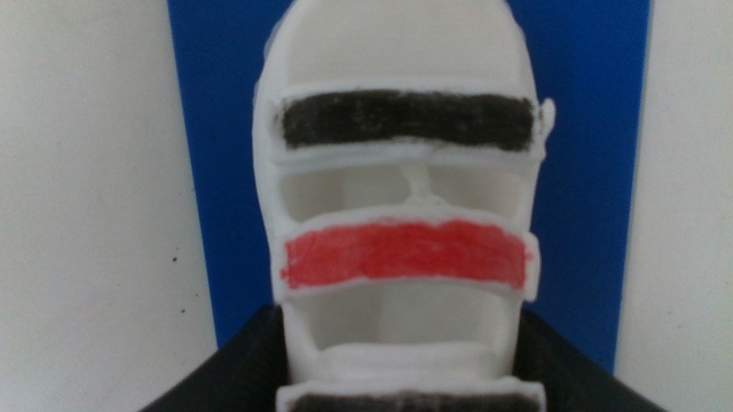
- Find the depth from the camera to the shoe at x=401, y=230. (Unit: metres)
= 0.094
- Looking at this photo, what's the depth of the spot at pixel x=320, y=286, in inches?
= 3.8
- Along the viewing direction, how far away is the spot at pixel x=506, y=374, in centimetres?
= 10.4
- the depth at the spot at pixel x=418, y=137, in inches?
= 3.7
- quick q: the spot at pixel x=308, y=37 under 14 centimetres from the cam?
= yes
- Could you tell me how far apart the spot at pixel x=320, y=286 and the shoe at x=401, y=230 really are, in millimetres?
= 19
